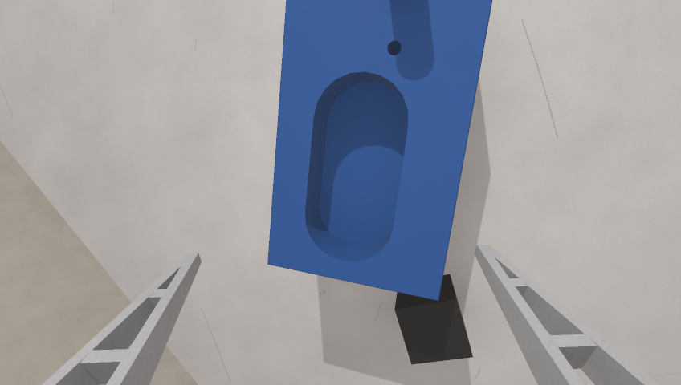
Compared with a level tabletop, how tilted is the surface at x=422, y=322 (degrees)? 0°
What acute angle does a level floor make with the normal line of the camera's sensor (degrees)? 74°
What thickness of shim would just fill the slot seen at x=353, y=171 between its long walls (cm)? 4 cm
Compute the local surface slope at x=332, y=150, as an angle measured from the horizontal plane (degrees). 0°
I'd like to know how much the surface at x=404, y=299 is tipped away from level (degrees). 90°
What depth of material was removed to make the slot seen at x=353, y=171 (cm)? 2 cm
